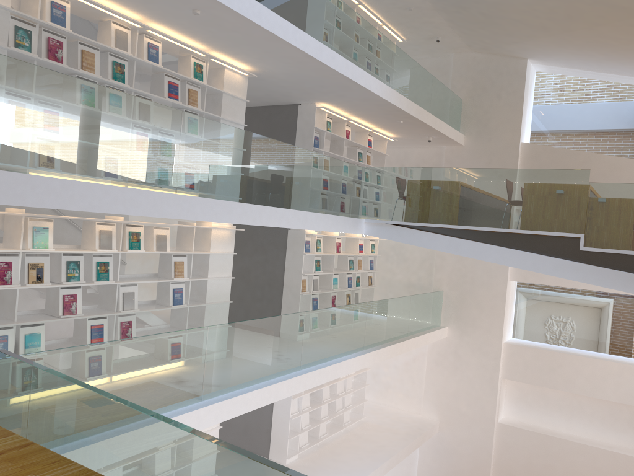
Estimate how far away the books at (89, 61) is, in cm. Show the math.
Edges: (82, 49), (95, 73)
Actual size ≈ 26.7 cm
Size in the image = √((95 - 82)² + (73 - 49)²) = 27 px
Focal length ≈ 550 px
Depth = focal length · actual size / size in the image = 550 · 26.7 / 27 = 543.9 cm
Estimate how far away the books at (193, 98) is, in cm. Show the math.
Edges: (193, 89), (193, 106)
Actual size ≈ 20.9 cm
Size in the image = 106 - 89 = 17 px
Depth = focal length · actual size / size in the image = 550 · 20.9 / 17 = 676.2 cm
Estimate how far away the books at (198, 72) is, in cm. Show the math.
Edges: (198, 63), (198, 79)
Actual size ≈ 20.2 cm
Size in the image = 79 - 63 = 16 px
Depth = focal length · actual size / size in the image = 550 · 20.2 / 16 = 694.4 cm
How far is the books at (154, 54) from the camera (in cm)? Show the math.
Edges: (153, 43), (153, 62)
Actual size ≈ 20.5 cm
Size in the image = 62 - 43 = 19 px
Depth = focal length · actual size / size in the image = 550 · 20.5 / 19 = 593.4 cm
